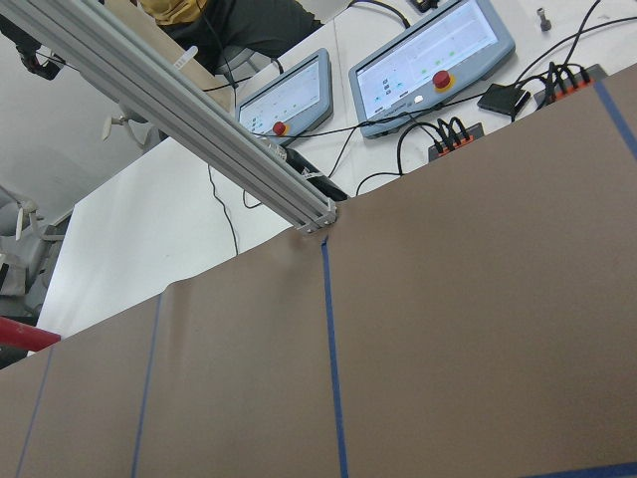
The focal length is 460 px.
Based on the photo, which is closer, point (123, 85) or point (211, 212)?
point (123, 85)

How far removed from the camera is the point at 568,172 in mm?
512

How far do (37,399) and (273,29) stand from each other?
1.16 meters

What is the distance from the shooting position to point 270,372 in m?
0.65

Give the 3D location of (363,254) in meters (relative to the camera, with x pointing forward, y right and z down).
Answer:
(0.639, 0.061, 0.024)

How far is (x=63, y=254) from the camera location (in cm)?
157.9

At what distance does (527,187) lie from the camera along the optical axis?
0.54 meters

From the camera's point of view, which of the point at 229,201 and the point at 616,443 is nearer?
the point at 616,443

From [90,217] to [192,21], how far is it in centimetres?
74.1

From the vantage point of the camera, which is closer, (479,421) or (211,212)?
(479,421)

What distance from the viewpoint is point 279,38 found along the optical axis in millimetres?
1378

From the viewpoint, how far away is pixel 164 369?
2.610 feet

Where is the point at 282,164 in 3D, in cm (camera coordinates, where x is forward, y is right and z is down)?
(61.3, -5.0, -9.7)

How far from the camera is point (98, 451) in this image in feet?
2.66

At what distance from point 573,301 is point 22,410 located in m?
1.15

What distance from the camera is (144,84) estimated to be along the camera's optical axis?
18.94 inches

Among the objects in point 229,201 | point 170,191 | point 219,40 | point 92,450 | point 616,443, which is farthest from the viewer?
point 219,40

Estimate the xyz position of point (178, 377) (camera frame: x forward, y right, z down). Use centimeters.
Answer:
(76.4, -23.4, 23.3)

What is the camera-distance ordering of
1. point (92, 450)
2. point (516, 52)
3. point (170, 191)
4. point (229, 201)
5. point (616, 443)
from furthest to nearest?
point (170, 191), point (229, 201), point (92, 450), point (516, 52), point (616, 443)

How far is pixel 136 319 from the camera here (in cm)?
92.0

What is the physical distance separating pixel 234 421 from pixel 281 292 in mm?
194

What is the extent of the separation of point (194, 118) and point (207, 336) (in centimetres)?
38.9

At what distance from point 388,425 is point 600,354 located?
0.742ft
